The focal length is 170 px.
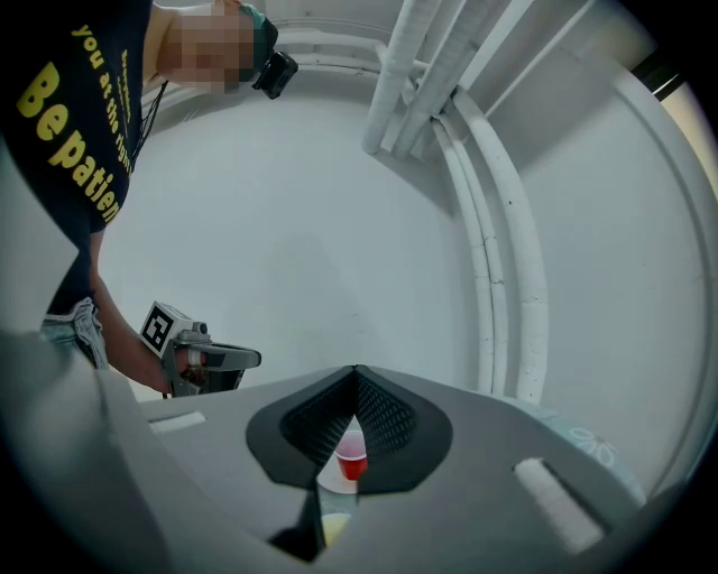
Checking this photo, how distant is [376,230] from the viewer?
2.760ft

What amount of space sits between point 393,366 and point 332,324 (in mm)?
355

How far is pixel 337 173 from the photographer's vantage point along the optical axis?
856 millimetres

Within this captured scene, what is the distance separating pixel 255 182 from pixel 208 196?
28.9 cm

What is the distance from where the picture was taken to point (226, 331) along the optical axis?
64.1 centimetres

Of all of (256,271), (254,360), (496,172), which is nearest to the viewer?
(254,360)

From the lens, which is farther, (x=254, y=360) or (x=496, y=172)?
(x=496, y=172)

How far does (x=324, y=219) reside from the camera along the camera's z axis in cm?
80.1

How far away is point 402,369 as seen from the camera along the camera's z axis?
0.76 m

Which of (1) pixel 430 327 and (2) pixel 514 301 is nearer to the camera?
(2) pixel 514 301

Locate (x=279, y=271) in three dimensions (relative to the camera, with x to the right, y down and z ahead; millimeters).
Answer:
(-349, -58, 728)

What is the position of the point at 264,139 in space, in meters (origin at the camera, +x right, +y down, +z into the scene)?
(-0.601, -0.943, 0.812)

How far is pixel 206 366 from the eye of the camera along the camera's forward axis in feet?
0.55

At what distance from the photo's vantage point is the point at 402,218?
88.2 centimetres

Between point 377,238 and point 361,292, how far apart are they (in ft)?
0.94

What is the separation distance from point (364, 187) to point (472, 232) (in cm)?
61.3

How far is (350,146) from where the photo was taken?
907 millimetres
